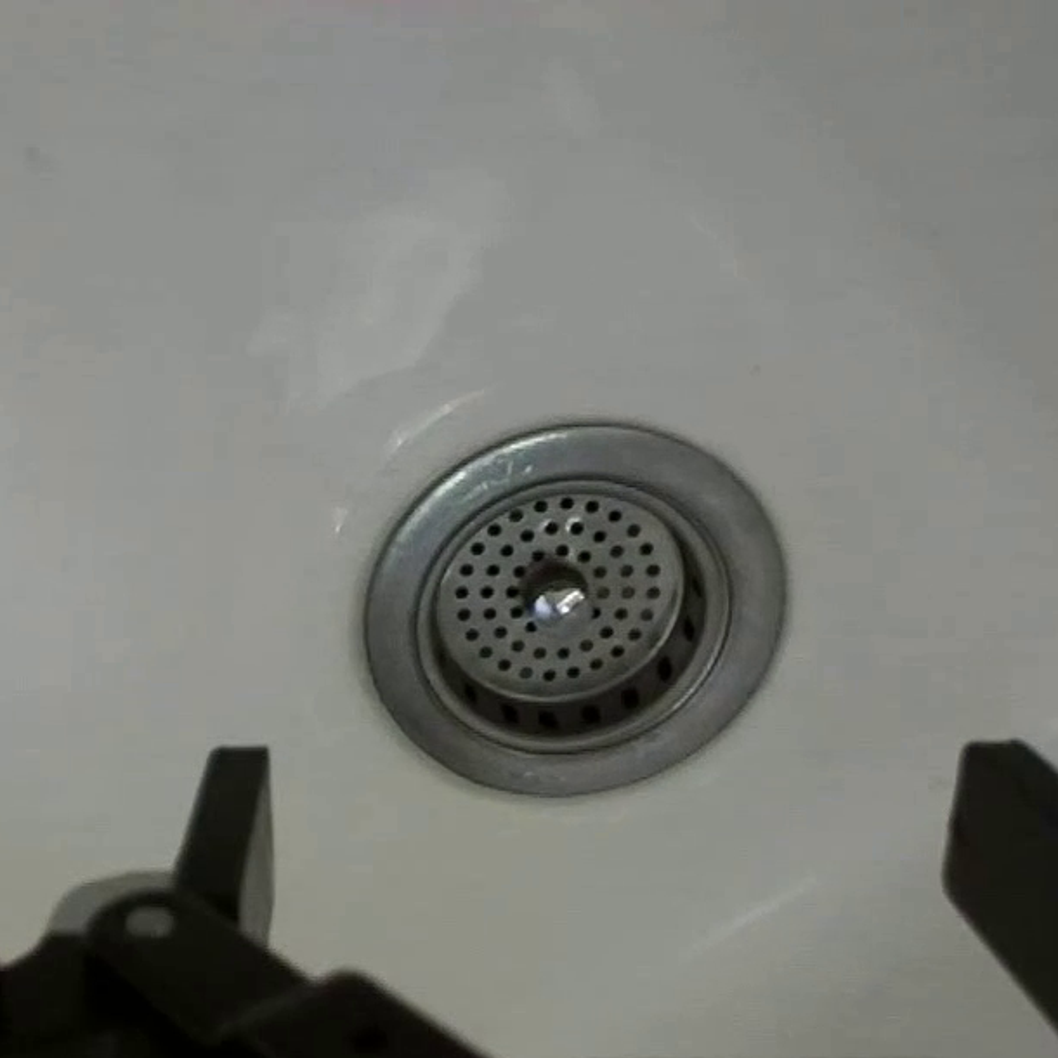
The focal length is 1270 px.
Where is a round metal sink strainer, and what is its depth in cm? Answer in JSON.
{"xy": [576, 592], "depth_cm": 34.0}
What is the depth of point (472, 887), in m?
0.384
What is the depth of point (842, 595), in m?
0.341
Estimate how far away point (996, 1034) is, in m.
0.381
